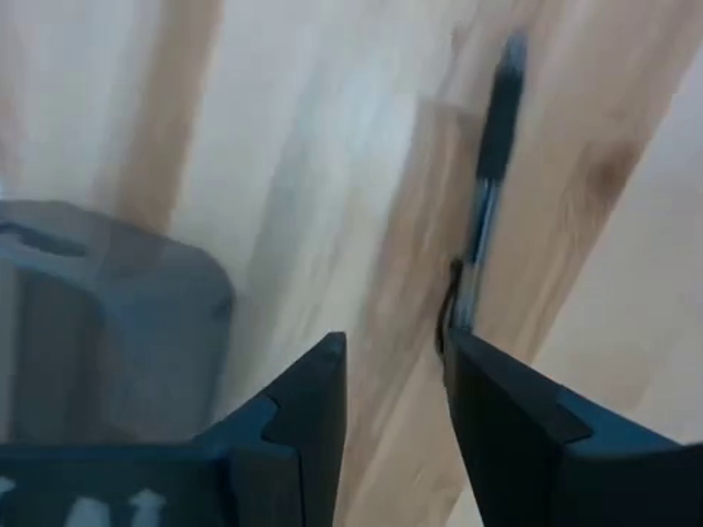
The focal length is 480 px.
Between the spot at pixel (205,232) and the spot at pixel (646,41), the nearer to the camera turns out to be the spot at pixel (646,41).
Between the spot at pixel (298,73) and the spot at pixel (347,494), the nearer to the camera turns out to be the spot at pixel (298,73).
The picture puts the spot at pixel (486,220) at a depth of 19 cm.
